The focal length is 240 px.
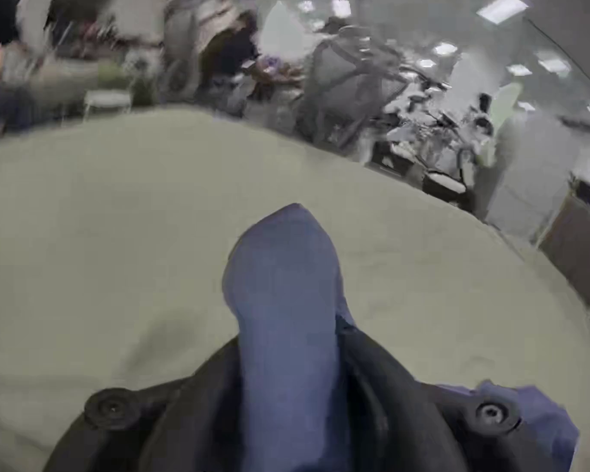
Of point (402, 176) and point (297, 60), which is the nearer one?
point (297, 60)

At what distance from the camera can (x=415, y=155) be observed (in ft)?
11.07

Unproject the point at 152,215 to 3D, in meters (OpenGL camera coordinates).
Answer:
(-0.210, 0.026, -0.324)

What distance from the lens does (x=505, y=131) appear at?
7.954 feet

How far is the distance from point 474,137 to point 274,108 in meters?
2.37

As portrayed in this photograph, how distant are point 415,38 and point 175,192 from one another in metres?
8.25

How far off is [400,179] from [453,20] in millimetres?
5669

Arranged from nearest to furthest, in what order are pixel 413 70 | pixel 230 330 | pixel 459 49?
pixel 230 330
pixel 459 49
pixel 413 70

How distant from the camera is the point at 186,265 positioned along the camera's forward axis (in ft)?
0.90

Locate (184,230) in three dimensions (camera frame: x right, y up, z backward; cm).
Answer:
(-15.5, 0.5, -32.2)

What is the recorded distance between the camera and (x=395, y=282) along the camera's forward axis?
1.176 ft

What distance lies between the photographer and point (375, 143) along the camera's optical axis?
3406mm

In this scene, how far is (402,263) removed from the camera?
1.357 feet

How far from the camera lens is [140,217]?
310 mm

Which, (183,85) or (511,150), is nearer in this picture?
(183,85)

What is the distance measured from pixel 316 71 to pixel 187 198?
0.91 meters

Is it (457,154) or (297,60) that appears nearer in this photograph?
(297,60)

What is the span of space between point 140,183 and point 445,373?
54.5 cm

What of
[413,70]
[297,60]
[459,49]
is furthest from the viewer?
[413,70]

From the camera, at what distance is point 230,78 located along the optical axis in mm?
1244

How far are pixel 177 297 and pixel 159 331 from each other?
0.153ft

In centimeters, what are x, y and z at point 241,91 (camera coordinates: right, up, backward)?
(-37.1, 96.0, -143.4)

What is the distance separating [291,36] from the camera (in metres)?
5.65
